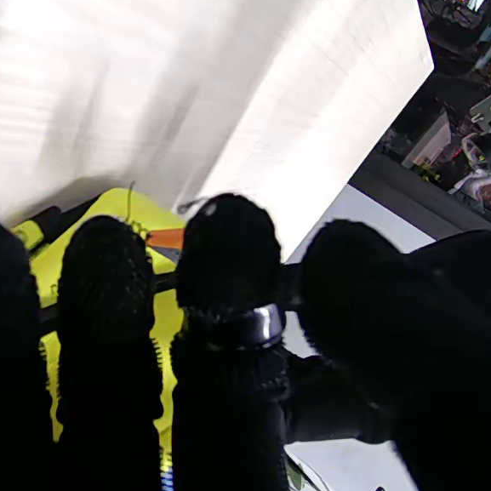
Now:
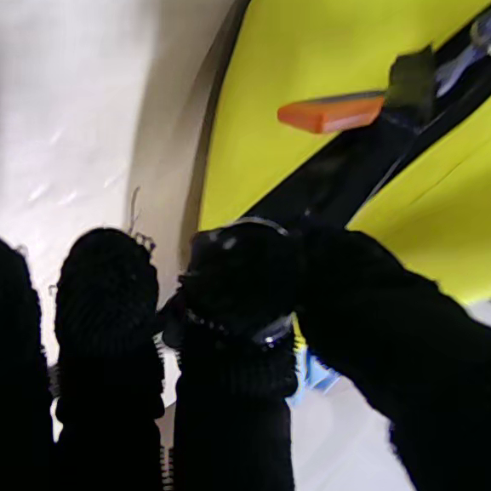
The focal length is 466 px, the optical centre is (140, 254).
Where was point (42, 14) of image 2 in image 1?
out of view
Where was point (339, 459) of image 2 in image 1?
out of view
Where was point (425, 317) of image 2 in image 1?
on the gripper
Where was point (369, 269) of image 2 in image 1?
on the gripper
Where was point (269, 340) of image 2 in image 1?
on the gripper
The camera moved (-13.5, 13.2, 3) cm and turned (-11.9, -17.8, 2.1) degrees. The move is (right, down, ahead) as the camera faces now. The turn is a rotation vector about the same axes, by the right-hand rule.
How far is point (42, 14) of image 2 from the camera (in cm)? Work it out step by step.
In image 1: out of view, so can't triangulate
Depth ≈ 10.1 cm
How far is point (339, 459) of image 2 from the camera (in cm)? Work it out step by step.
In image 1: out of view, so can't triangulate
Depth ≈ 57.7 cm
